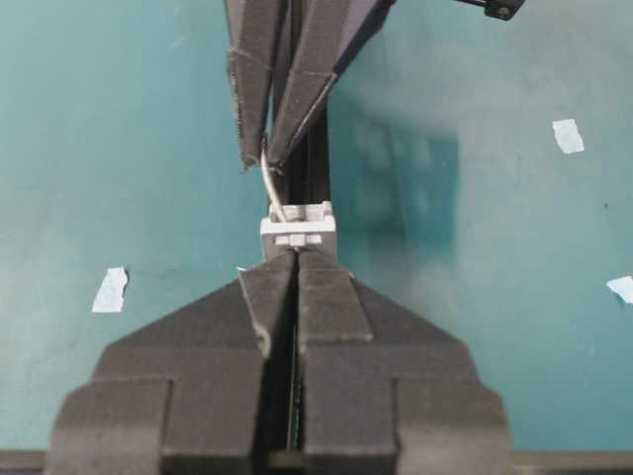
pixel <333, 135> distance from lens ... 268 mm
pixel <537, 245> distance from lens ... 233 mm
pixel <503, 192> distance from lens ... 248 mm
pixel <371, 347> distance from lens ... 84 mm
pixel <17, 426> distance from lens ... 202 mm
